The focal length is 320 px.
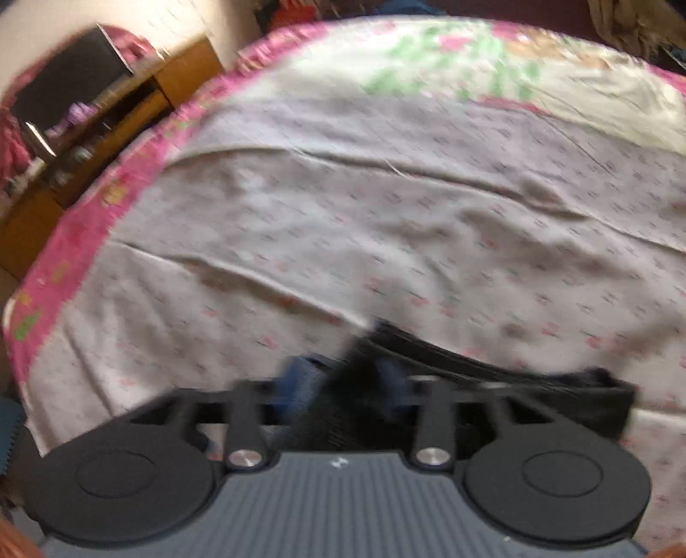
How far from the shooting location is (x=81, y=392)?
296mm

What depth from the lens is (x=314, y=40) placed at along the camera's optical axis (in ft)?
2.58

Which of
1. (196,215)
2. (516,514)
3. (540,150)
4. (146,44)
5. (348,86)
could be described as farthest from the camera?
(146,44)

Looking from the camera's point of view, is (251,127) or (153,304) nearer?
(153,304)

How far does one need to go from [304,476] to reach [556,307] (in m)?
0.25

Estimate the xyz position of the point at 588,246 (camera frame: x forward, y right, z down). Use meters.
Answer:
(0.233, 0.238, -0.040)

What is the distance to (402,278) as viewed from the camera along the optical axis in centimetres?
27.4

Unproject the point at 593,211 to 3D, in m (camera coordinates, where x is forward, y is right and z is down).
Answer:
(0.256, 0.277, -0.084)

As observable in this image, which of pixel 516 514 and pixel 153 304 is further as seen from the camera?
pixel 153 304

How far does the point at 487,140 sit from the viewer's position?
338 millimetres

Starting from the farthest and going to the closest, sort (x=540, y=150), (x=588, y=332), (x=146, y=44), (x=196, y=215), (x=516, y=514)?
(x=146, y=44) > (x=196, y=215) > (x=540, y=150) > (x=588, y=332) > (x=516, y=514)

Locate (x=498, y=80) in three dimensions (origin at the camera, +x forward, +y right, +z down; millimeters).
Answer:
(411, 277, -357)

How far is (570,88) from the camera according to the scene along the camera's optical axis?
36.6cm

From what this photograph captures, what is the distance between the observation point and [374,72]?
51.4 centimetres

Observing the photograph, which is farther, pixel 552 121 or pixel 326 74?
pixel 326 74

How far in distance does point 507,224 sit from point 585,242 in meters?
0.09

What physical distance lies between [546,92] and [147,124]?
1362 millimetres

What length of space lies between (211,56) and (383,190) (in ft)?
4.61

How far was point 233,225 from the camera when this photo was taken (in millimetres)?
353

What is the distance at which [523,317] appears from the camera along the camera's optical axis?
8.87 inches

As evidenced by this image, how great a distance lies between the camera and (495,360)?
0.696 feet

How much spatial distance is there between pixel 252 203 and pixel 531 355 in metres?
0.33

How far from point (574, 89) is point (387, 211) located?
18.13 inches
